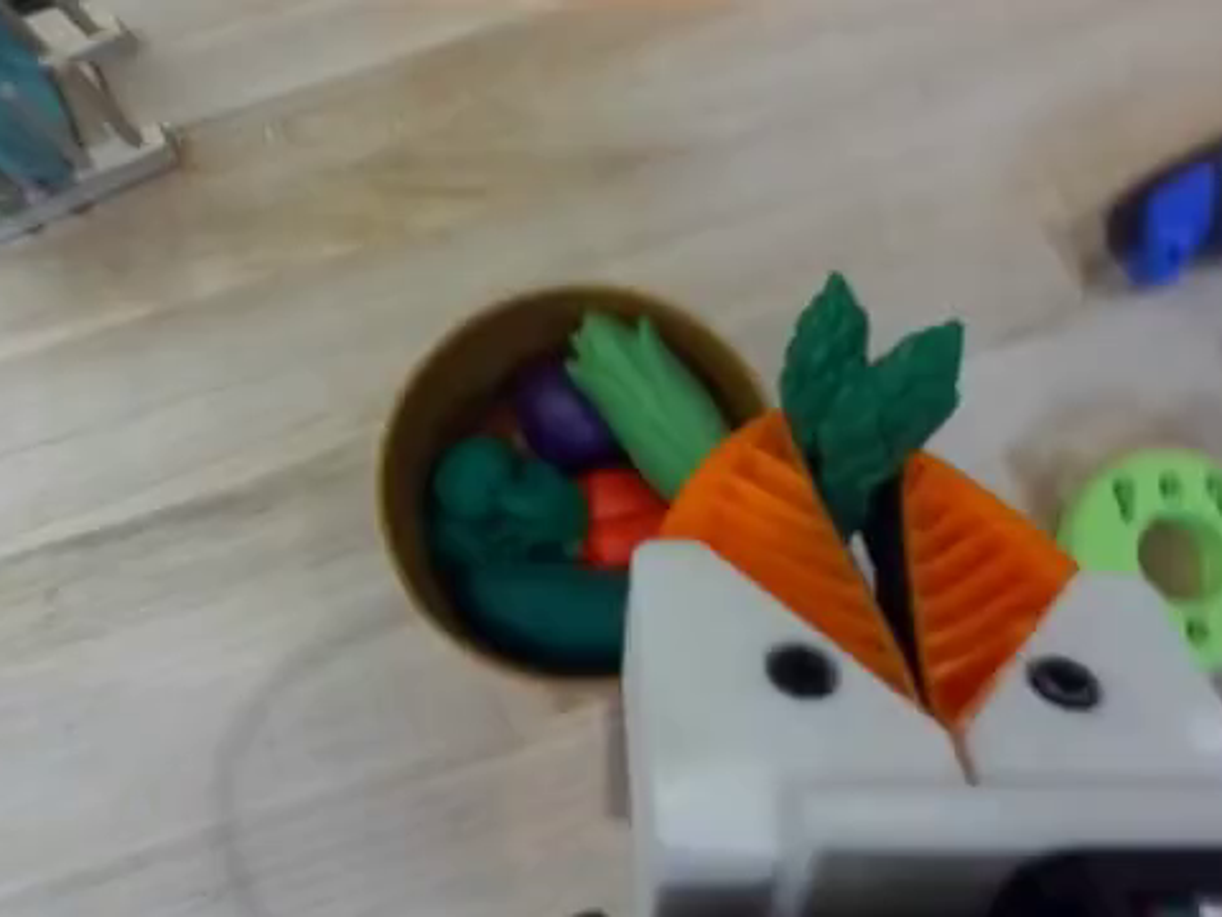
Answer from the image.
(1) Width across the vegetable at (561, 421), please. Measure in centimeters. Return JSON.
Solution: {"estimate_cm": 3}
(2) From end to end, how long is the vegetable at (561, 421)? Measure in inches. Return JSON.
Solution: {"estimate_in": 2}
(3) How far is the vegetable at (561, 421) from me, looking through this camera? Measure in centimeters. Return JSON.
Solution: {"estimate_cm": 36}
